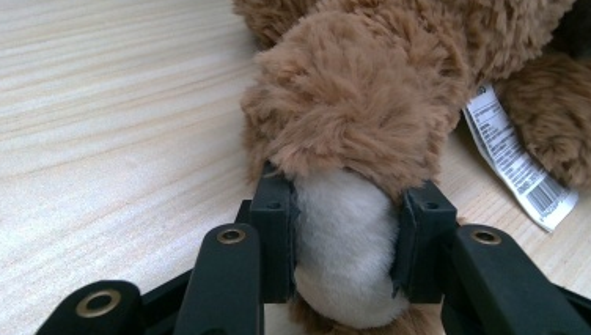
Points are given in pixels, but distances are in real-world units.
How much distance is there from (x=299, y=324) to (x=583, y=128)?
154 millimetres

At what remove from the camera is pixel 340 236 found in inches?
3.07

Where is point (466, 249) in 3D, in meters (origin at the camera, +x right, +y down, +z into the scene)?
(0.032, 0.015, 0.063)

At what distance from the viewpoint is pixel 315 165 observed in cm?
8.1

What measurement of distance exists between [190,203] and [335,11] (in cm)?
7.7

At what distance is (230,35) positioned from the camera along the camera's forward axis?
0.181 meters

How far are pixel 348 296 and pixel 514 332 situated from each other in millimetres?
37

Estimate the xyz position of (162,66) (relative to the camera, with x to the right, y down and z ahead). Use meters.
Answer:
(-0.060, -0.046, 0.157)

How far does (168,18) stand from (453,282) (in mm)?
181

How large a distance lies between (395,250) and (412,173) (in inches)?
0.77

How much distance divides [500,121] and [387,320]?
0.130 metres

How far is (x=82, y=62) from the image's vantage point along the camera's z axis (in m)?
0.149

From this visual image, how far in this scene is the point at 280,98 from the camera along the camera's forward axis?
87 millimetres

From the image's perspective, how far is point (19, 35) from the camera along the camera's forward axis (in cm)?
15.2

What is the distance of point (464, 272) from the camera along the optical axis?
62mm

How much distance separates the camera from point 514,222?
5.47 inches

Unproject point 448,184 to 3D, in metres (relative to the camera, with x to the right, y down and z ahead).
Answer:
(0.066, 0.007, 0.145)

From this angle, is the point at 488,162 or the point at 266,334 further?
the point at 488,162

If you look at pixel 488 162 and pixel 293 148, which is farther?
pixel 488 162

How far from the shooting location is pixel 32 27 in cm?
15.7

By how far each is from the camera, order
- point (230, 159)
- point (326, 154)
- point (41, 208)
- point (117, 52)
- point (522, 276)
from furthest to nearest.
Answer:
point (117, 52) → point (230, 159) → point (41, 208) → point (326, 154) → point (522, 276)

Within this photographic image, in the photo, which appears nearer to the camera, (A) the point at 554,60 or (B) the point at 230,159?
(B) the point at 230,159

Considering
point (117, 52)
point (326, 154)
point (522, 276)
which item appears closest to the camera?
point (522, 276)
